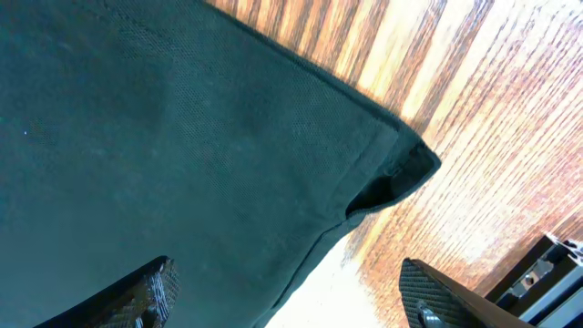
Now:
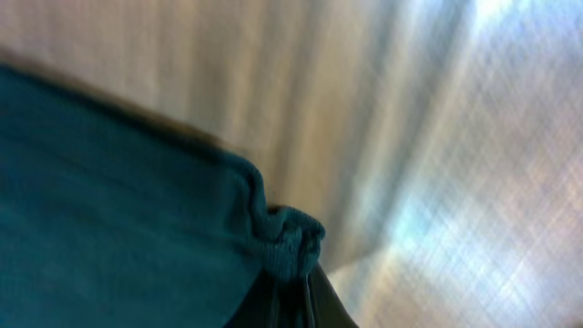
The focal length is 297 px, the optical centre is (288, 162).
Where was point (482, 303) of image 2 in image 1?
[476, 213]
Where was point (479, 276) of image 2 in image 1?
[479, 191]
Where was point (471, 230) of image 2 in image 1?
[480, 153]
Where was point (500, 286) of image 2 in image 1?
[492, 200]
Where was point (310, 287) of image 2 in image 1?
on the gripper
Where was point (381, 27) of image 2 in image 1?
out of view
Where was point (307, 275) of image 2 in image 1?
on the gripper
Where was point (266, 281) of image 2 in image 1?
on the gripper
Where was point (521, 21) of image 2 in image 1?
out of view
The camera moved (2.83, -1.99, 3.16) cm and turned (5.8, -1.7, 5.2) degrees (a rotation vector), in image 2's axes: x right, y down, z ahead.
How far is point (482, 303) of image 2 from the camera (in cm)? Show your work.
Match in image 1: (476, 213)
Lens distortion: small
With the camera's turn undone = (476, 213) rotated by (-5.8, 1.7, -5.2) degrees = (498, 227)
Parallax in y = 227 - 303 = -76 px
Pixels from centre = 227 - 162 = 65 px
Depth = (focal length · move down - pixels from centre · move ahead) / parallax = (297 · (-1.99) - 65 · 3.16) / (-76) = (-591.03 - 205.4) / (-76) = -796.43 / (-76) = 10.5 cm
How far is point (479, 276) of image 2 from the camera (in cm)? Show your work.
Match in image 1: (479, 191)
Lens distortion: small
With the camera's turn undone = (479, 191) rotated by (-5.8, 1.7, -5.2) degrees = (497, 204)
Parallax in y = 204 - 276 = -72 px
Pixels from centre = 204 - 162 = 42 px
Depth = (focal length · move down - pixels from centre · move ahead) / parallax = (297 · (-1.99) - 42 · 3.16) / (-72) = (-591.03 - 132.72) / (-72) = -723.75 / (-72) = 10.1 cm
